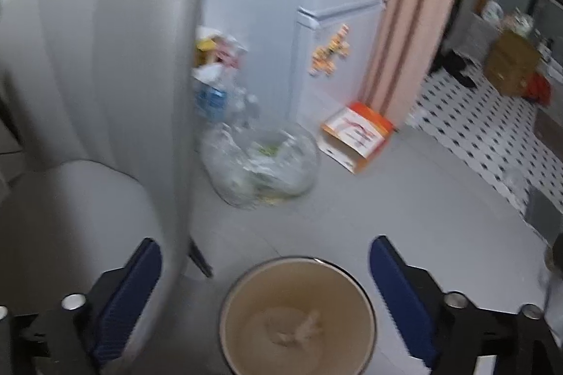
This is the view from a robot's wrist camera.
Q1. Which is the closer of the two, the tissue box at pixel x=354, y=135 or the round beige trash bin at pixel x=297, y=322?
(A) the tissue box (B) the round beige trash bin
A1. B

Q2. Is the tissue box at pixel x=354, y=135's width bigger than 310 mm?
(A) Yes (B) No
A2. B

